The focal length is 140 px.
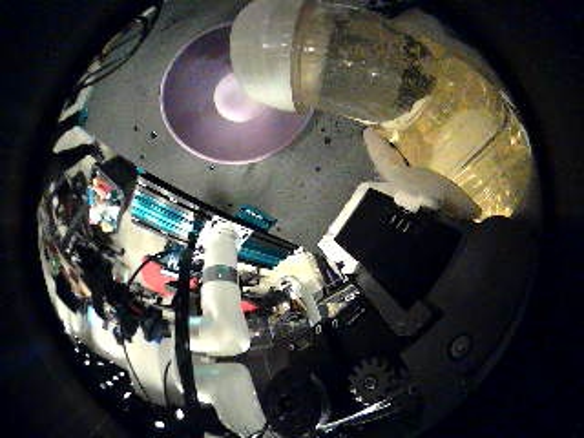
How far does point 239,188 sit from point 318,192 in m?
0.16

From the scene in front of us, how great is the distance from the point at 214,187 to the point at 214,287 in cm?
22.4

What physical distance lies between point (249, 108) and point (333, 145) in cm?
16.3

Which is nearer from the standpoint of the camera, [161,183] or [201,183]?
[201,183]

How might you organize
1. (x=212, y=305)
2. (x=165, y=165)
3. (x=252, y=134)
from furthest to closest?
(x=212, y=305) → (x=165, y=165) → (x=252, y=134)

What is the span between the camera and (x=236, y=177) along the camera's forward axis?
0.25 metres

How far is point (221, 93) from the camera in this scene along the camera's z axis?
153mm

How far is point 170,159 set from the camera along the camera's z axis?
19.4 cm

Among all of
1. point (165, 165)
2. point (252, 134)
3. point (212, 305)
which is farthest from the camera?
point (212, 305)

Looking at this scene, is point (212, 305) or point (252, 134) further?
point (212, 305)

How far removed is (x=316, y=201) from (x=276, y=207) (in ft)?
0.30

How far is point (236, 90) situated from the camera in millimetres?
155

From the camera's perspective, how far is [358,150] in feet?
0.87

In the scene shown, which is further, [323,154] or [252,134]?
[323,154]

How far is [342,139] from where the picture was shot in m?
0.24

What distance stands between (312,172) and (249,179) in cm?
12.5

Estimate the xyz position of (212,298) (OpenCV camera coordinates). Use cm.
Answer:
(-17.1, 18.2, 26.1)

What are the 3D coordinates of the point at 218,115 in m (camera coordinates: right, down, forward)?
(-0.107, -0.148, 0.168)

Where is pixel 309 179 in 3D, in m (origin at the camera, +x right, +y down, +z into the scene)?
(0.039, -0.073, 0.283)

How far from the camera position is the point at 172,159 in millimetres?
196

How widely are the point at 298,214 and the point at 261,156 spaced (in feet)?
0.65

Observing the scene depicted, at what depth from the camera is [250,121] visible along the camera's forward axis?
0.18m

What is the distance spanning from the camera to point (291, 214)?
32.3 cm
